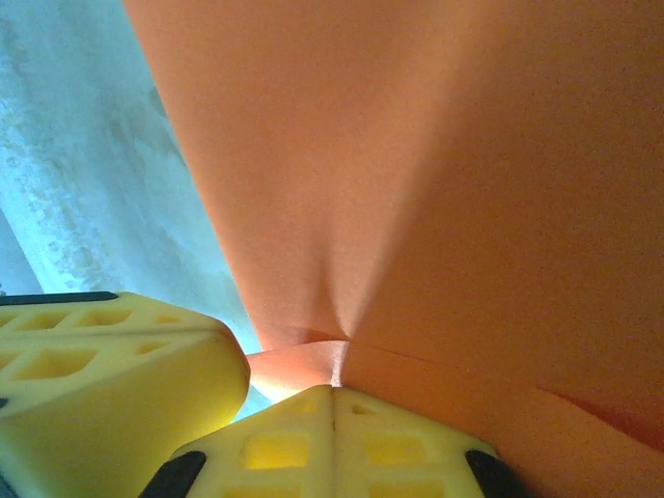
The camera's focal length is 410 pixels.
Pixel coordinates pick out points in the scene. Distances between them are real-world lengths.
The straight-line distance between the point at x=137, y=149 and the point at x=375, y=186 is 0.088 m.
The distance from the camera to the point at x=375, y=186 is 0.060 m.
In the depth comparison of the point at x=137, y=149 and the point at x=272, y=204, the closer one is the point at x=272, y=204.
